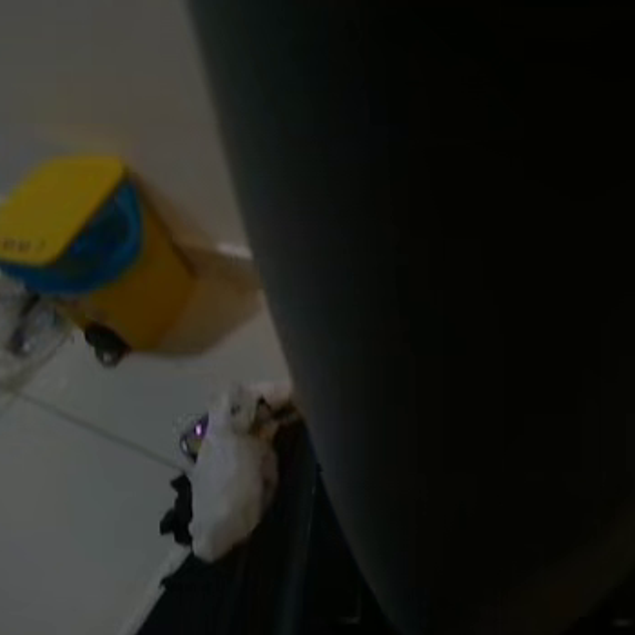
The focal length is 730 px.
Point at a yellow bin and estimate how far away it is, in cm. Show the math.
Location: (75, 234)
Opposite edges: (57, 298), (145, 202)
Size in pixels = √((145 - 57)² + (298 - 202)²) = 130 px
True size ≈ 16.1 cm
Distance = focal length × true size / size in pixels = 730 × 16.1 / 130 = 90.4 cm
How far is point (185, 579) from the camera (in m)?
0.75
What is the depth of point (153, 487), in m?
0.84
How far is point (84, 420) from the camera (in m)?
0.94
